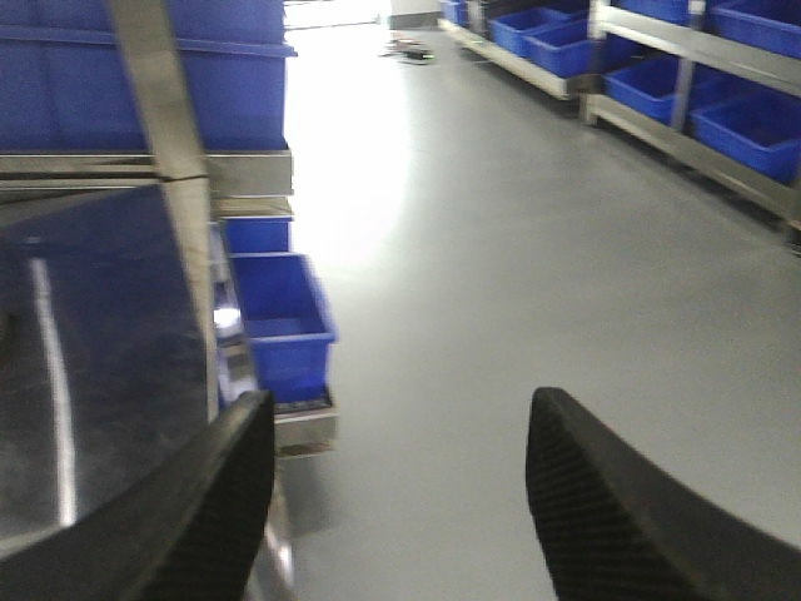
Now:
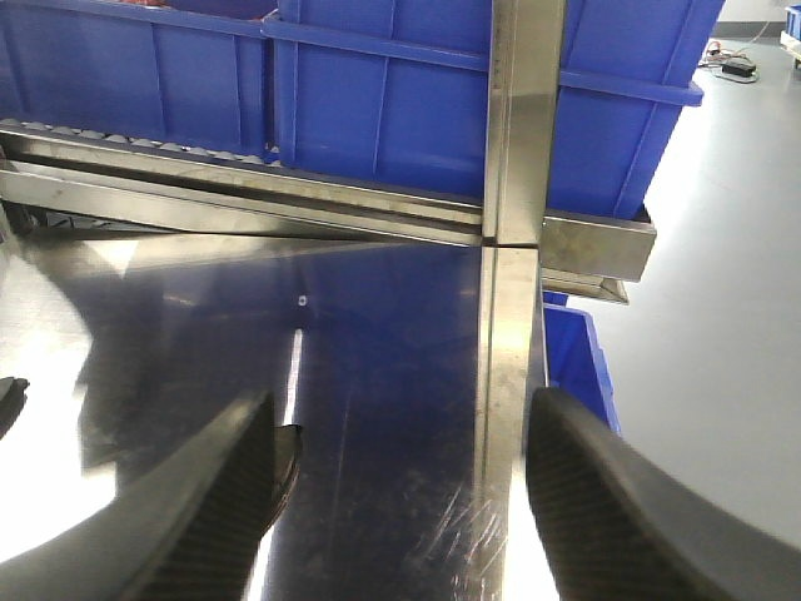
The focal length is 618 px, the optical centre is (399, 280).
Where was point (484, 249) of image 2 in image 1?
[163, 185]
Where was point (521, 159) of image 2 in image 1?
[168, 107]
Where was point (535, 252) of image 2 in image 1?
[202, 180]
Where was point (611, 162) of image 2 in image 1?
[250, 107]
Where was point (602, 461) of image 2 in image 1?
on the gripper
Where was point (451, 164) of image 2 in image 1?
[122, 127]
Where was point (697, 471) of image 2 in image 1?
[421, 363]
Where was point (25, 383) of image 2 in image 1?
out of view
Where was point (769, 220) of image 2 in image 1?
[452, 170]
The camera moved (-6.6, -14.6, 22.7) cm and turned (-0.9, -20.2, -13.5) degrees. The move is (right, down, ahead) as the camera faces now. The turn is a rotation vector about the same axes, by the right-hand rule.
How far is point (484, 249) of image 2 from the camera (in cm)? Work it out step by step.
Match in image 1: (163, 185)
Lens distortion: small
Without the rotation = (163, 185) rotated by (0.9, 20.2, 13.5) degrees = (417, 156)
Disparity in y = 156 - 249 = -93 px
Pixels from centre = 156 - 280 = -124 px
Depth = (focal length × move down - pixels from centre × move ahead) / disparity = (618 × (-14.6) - (-124) × 22.7) / (-93) = (-9022.8 - (-2814.8)) / (-93) = -6208 / (-93) = 66.8 cm
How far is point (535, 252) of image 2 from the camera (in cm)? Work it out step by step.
Match in image 1: (202, 180)
Lens distortion: small
Without the rotation = (202, 180) rotated by (0.9, 20.2, 13.5) degrees = (453, 158)
Disparity in y = 158 - 252 = -94 px
Pixels from centre = 158 - 280 = -122 px
Depth = (focal length × move down - pixels from centre × move ahead) / disparity = (618 × (-14.6) - (-122) × 22.7) / (-94) = (-9022.8 - (-2769.4)) / (-94) = -6253.4 / (-94) = 66.5 cm
